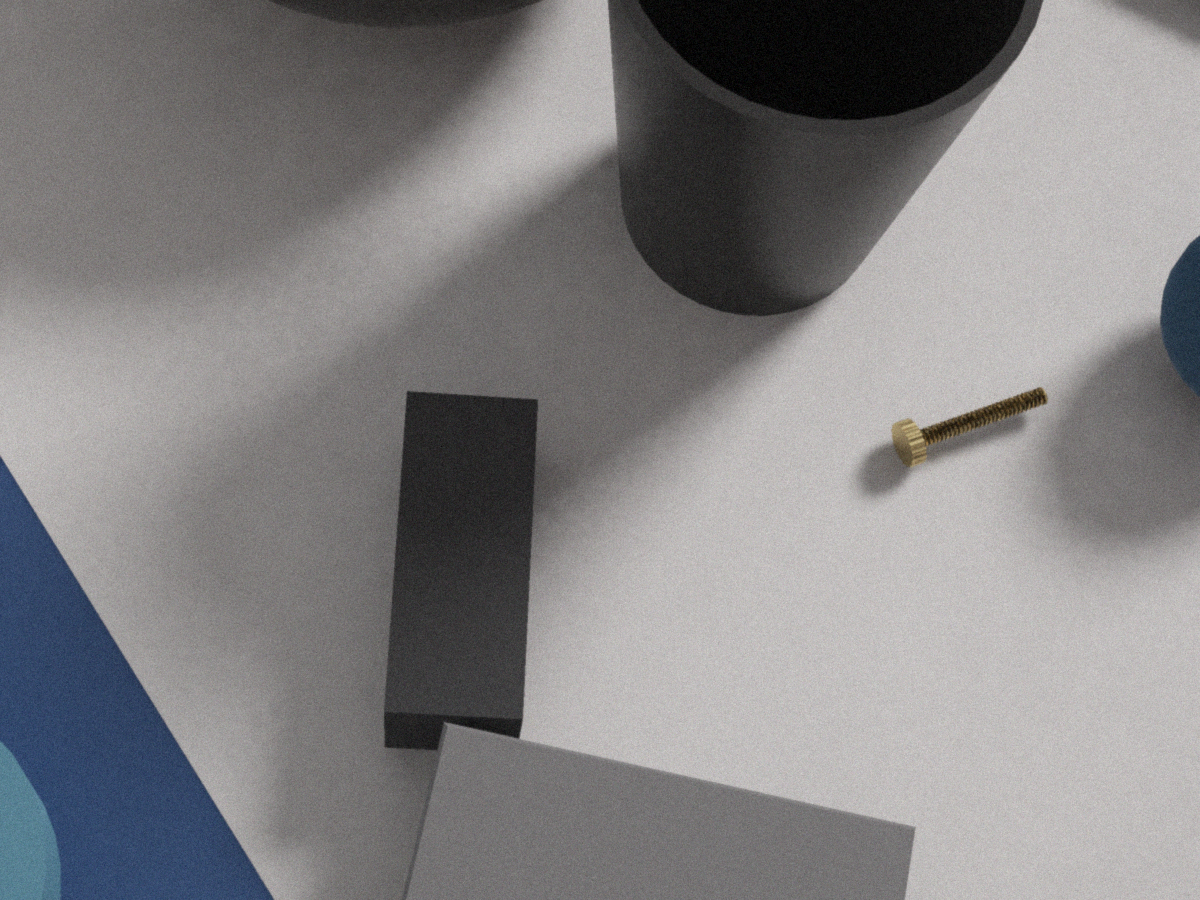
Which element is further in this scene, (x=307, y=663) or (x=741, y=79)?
(x=741, y=79)

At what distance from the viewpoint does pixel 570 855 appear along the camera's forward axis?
399 mm

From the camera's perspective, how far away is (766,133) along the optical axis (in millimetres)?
385

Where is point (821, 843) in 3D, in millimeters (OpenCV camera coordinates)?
(39, 70, 403)

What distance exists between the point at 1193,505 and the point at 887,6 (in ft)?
0.392

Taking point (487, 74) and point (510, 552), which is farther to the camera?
point (487, 74)

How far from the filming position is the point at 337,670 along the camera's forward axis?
0.437m

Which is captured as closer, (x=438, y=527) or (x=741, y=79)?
(x=438, y=527)

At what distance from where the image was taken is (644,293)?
0.473 metres

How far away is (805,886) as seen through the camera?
0.400 metres

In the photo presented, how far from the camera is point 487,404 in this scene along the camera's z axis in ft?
1.422

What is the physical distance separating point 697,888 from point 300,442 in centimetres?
12.4

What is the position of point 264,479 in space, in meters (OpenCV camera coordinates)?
(-0.067, 0.006, 0.451)

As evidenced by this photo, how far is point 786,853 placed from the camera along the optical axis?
0.402 m

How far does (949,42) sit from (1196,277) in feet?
0.225

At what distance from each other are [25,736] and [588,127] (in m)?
0.173

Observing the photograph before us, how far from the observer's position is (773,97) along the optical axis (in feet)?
1.606
